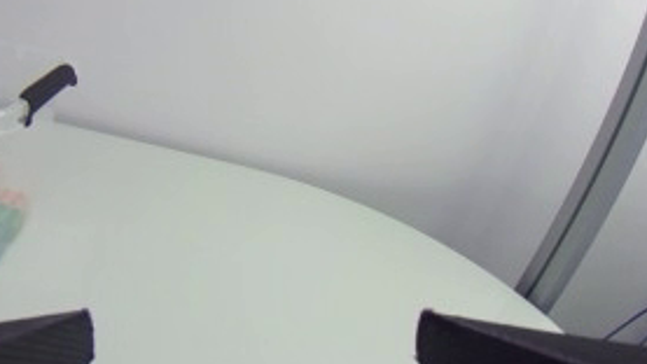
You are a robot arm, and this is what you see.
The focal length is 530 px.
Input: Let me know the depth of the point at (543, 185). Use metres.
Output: Depth: 0.96 m.
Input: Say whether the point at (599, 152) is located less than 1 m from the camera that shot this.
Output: Yep
